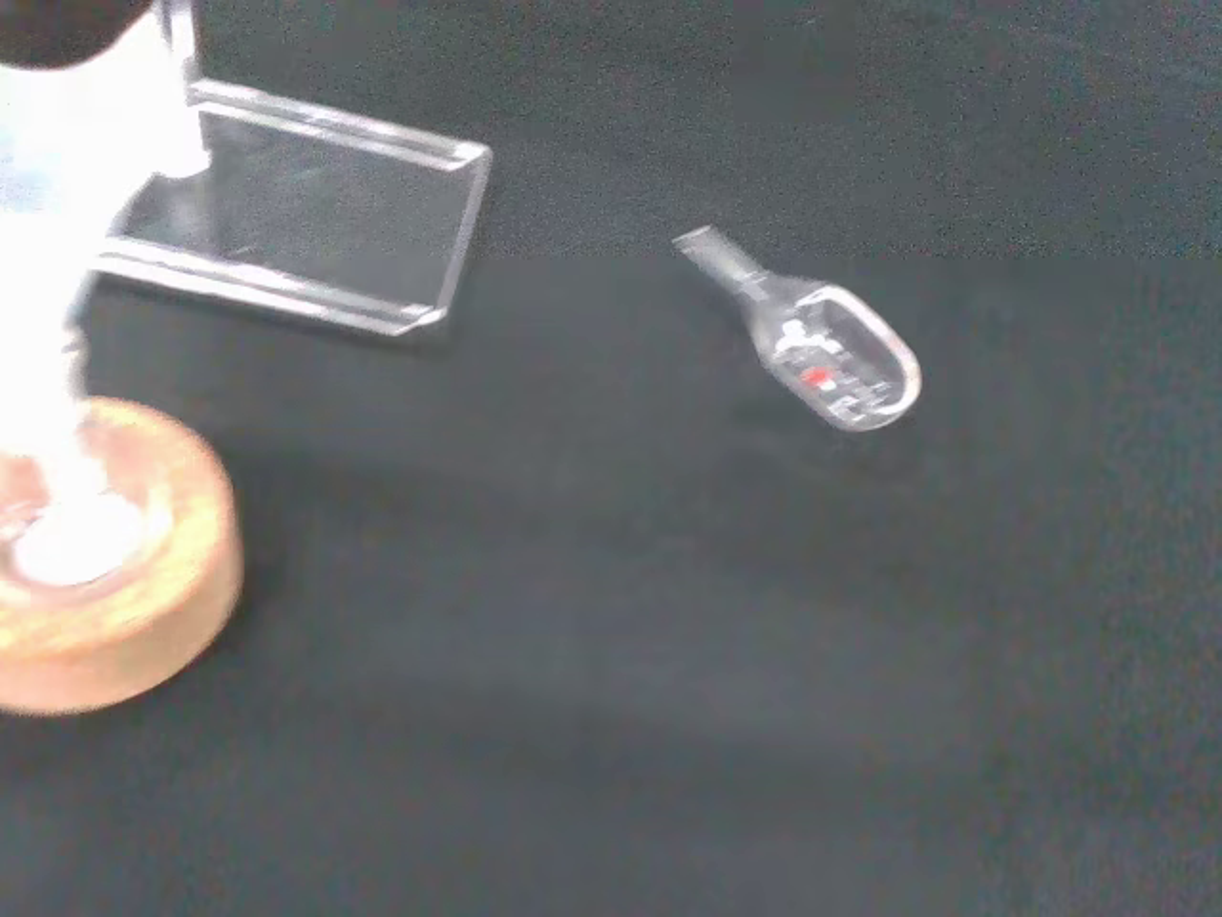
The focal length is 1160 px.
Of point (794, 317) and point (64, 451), point (794, 317) is lower.
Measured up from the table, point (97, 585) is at 0.03 m.
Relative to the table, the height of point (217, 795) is 0.00 m.
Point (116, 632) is 0.03 m above the table.
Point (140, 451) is 0.04 m above the table.
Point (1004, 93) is 0.00 m above the table.
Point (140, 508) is 0.03 m above the table.
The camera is 0.29 m above the table.
